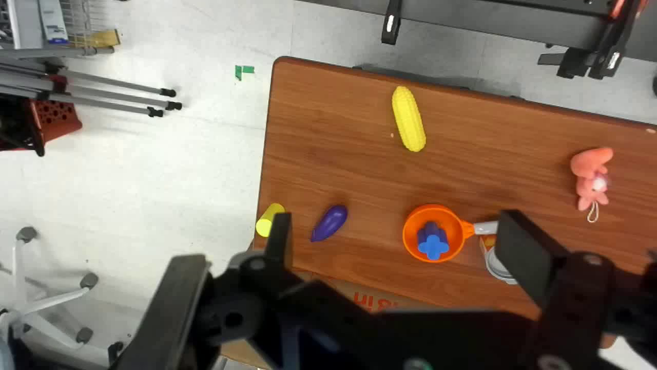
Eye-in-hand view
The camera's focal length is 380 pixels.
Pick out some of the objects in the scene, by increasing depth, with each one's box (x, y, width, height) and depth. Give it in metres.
- pink plush toy: [571, 147, 42, 64], 0.509 m
- yellow toy corn: [392, 86, 34, 66], 0.524 m
- blue flower-shaped block: [417, 221, 32, 40], 0.567 m
- purple toy eggplant: [311, 205, 36, 37], 0.598 m
- metal tripod: [0, 58, 182, 59], 0.962 m
- white office chair: [0, 227, 99, 122], 1.833 m

